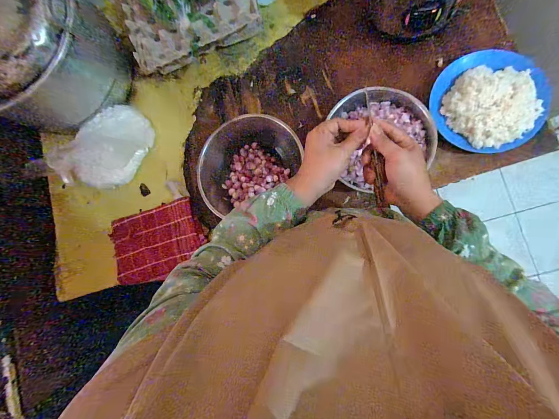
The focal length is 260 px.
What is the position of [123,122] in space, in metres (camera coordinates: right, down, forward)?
(-0.400, -0.222, 0.705)

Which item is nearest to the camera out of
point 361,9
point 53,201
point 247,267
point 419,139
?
point 247,267

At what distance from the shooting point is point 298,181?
379 millimetres

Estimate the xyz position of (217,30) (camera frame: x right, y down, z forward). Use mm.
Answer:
(-143, -415, 629)

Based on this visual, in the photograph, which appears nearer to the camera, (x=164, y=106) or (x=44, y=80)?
(x=44, y=80)

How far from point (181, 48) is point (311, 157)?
471 millimetres

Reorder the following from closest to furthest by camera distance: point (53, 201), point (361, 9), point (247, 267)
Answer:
point (247, 267), point (361, 9), point (53, 201)

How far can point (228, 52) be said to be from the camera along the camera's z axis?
70.0cm

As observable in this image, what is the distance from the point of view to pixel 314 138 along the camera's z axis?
1.233ft

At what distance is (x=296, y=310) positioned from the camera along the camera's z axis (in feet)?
1.127

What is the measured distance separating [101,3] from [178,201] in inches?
20.94

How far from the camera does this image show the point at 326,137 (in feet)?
1.227

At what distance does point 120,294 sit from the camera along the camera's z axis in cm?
67.3

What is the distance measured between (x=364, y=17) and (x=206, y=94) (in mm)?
423

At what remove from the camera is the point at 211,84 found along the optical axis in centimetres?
71.8

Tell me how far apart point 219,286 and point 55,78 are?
598mm

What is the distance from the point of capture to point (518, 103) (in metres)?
0.489

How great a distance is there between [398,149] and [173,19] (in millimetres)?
580

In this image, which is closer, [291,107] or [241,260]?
[241,260]

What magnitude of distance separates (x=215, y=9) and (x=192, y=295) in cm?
62.7

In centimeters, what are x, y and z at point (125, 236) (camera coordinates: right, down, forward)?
(-39.3, 7.1, 70.0)

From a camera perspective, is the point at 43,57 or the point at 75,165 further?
the point at 75,165

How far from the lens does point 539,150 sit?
509 mm
